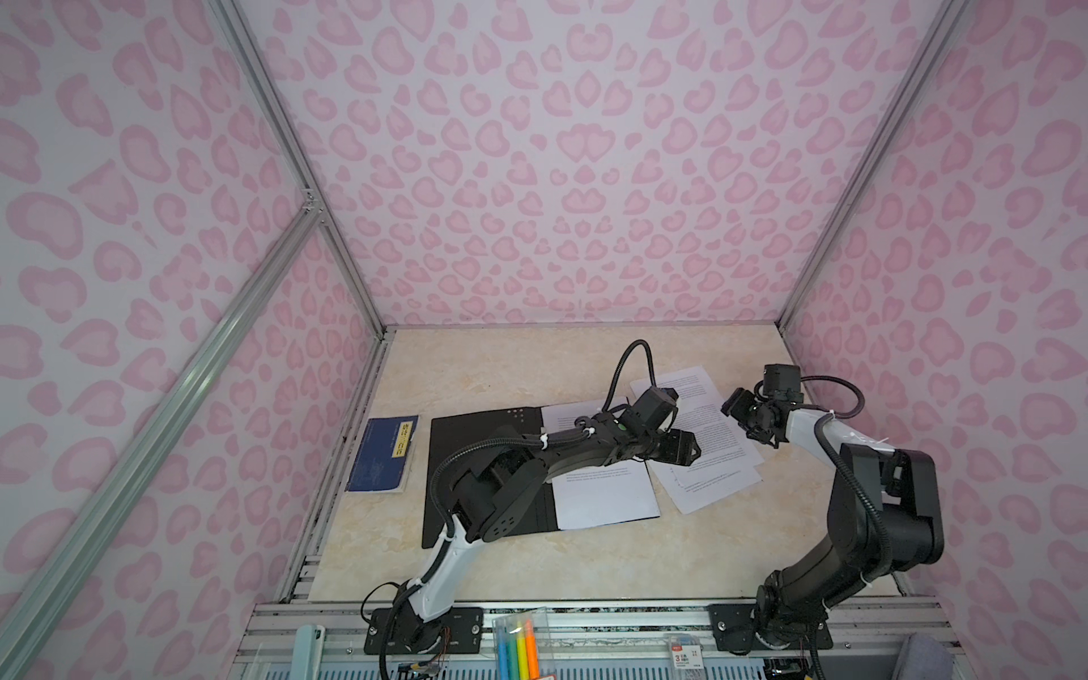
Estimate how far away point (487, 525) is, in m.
0.528
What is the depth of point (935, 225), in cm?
77.9
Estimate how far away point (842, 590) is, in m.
0.561
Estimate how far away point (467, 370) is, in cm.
113.6
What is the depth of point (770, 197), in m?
0.978
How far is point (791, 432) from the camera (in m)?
0.678
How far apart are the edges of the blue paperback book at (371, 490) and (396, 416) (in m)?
0.176
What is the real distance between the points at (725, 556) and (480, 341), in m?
0.799
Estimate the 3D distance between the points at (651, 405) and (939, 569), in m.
0.620
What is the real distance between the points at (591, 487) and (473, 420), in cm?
33.2
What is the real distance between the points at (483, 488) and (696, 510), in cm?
53.1
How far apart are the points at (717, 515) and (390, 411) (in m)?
0.793
